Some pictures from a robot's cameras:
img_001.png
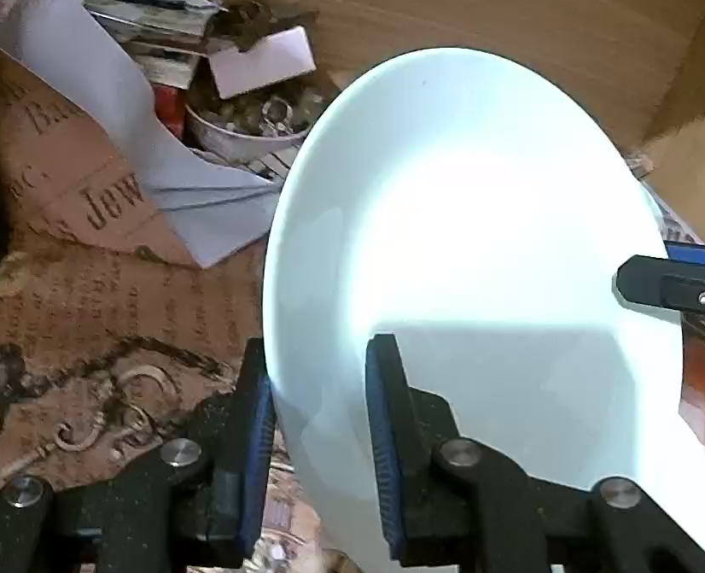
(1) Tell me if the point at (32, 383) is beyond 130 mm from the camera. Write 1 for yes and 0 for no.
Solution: 1
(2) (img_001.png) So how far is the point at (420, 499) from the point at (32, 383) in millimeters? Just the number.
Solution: 208
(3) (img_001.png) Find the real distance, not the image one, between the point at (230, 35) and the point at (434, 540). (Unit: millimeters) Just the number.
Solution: 340
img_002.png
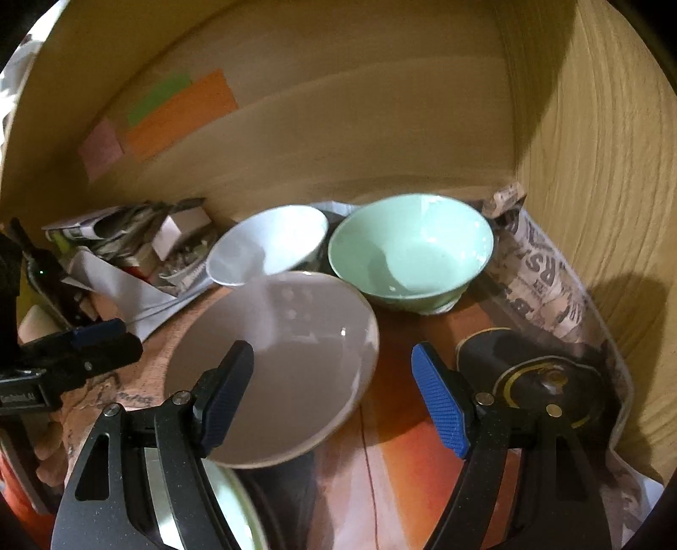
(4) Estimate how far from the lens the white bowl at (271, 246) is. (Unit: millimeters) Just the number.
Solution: 337
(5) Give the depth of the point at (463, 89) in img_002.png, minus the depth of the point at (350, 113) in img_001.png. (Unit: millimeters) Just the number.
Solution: 56
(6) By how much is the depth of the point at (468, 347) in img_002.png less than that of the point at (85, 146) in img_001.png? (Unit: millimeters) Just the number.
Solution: 80
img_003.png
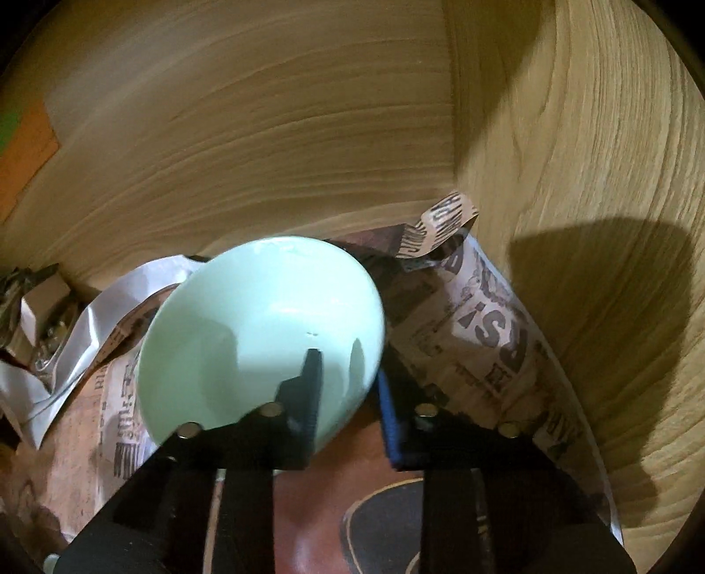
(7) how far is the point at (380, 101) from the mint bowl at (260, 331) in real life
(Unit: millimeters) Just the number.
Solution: 174
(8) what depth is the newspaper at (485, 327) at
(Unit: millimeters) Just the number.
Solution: 153
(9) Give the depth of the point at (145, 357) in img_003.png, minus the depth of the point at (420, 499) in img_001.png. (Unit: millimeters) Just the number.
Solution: 49
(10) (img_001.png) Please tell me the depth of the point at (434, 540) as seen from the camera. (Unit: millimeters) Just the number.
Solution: 72
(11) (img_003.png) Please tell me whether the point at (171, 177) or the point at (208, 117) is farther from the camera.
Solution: point at (171, 177)
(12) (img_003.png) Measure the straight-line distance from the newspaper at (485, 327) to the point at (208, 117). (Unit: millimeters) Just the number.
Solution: 228
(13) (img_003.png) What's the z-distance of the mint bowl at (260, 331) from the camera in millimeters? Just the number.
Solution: 175
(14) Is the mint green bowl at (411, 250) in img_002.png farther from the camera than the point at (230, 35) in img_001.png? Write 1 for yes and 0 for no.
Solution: 0
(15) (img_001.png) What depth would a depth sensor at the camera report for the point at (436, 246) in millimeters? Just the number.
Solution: 163
